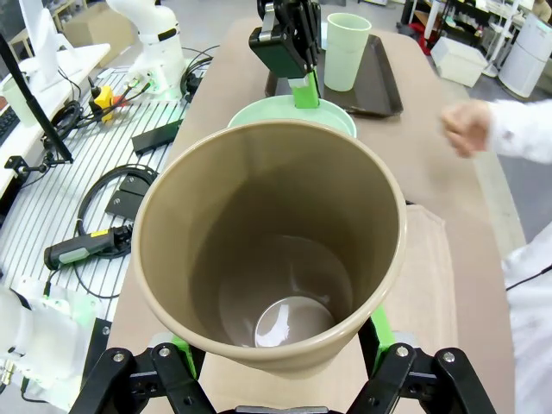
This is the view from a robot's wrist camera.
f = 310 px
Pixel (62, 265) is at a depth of 56.0 centimetres.
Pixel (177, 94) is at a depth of 83.4 centimetres.
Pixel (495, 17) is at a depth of 207.3 centimetres.
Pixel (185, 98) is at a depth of 82.3 centimetres.
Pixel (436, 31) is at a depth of 231.2 centimetres.
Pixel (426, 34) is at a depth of 237.2 centimetres.
